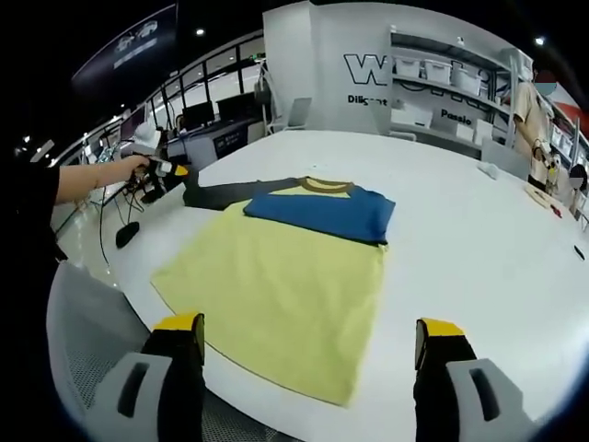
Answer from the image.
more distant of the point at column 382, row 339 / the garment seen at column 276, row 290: The garment seen at column 276, row 290.
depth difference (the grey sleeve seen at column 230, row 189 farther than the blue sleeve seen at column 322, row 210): 4.9 inches.
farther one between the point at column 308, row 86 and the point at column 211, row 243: The point at column 308, row 86.
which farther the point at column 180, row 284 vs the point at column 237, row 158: The point at column 237, row 158.
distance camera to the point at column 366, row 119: 86.6 inches.
